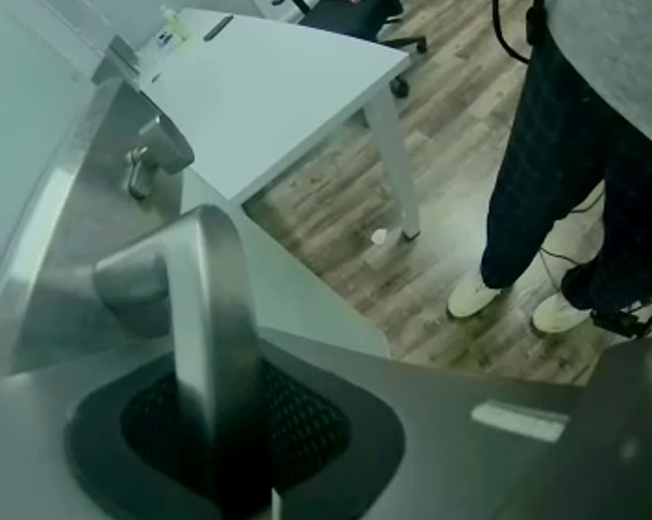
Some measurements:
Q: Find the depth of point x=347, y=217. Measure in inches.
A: 46 in
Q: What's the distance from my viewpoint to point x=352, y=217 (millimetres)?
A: 1153 mm
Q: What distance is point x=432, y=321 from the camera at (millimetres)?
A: 930 mm
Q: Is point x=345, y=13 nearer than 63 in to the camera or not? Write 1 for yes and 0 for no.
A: 1
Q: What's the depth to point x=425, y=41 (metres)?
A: 1.25 m
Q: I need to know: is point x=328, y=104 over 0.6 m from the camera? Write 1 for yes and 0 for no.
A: 0
